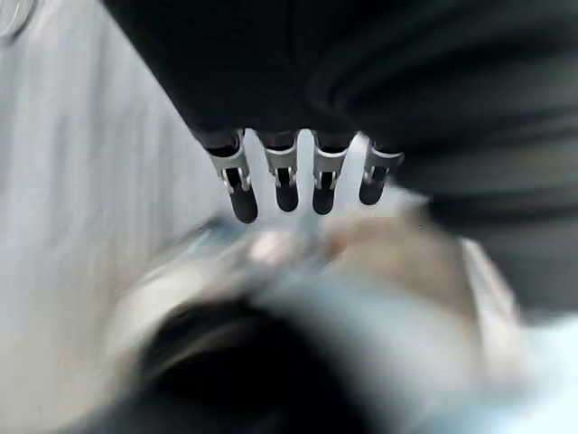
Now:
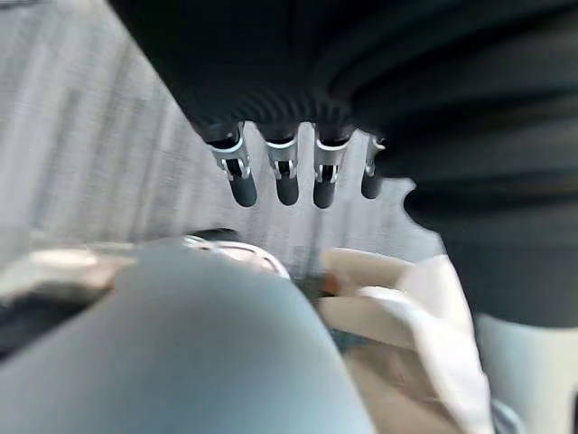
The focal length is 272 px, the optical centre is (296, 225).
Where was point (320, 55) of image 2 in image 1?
on the gripper
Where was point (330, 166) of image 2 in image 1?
on the gripper
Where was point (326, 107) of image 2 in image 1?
on the gripper
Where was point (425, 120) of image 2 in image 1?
on the gripper
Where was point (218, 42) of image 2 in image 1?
on the gripper
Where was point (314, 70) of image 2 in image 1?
on the gripper
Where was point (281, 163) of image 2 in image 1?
on the gripper
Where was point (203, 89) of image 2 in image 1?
on the gripper
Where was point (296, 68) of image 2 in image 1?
on the gripper
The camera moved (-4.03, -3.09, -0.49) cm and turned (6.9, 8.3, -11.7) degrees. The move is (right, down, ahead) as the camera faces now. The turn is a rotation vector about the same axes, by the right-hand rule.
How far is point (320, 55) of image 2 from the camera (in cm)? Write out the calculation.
Match in image 1: it moves with the camera, so can't triangulate
Depth ≈ 5.9 cm
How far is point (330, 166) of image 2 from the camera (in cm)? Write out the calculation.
Match in image 1: it moves with the camera, so can't triangulate
Depth ≈ 15.8 cm
